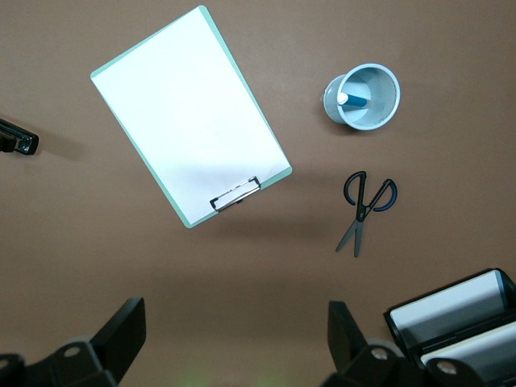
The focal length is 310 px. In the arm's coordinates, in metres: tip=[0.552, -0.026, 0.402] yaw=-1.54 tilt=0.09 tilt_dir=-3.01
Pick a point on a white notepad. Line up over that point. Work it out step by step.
White notepad: at (178, 94)
Where the gripper would land: (249, 182)
Gap right in the image ≈ -0.114 m
Gap up in the image ≈ 0.152 m
Image right, in the arm's axes = (cos(yaw), sin(yaw)) = (cos(-1.54), sin(-1.54)) = (0.031, -1.000)
Image up, in the arm's axes = (-sin(yaw), cos(yaw)) = (1.000, 0.031)
Move = gap right · image right + gap up · image up = -0.114 · (0.031, -1.000) + 0.152 · (1.000, 0.031) = (0.148, 0.119) m
Goal = tip + move = (0.552, -0.026) + (0.148, 0.119) = (0.700, 0.093) m
Distance to move = √(0.148² + 0.119²) = 0.190 m
Lined up already (within 0.02 m)? 0.190 ≥ 0.02, so no
